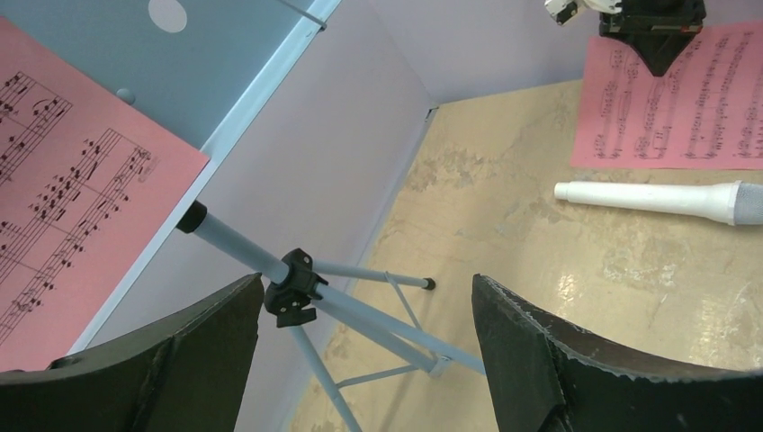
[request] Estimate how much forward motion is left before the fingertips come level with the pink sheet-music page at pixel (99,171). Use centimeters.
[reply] 7.2cm.
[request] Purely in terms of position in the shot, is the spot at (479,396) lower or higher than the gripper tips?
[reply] Lower.
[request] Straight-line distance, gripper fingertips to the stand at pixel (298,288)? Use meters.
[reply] 0.192m.
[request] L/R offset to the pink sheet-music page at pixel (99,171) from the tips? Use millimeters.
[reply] Left: 143mm.
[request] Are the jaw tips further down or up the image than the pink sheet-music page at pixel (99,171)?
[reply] Down.
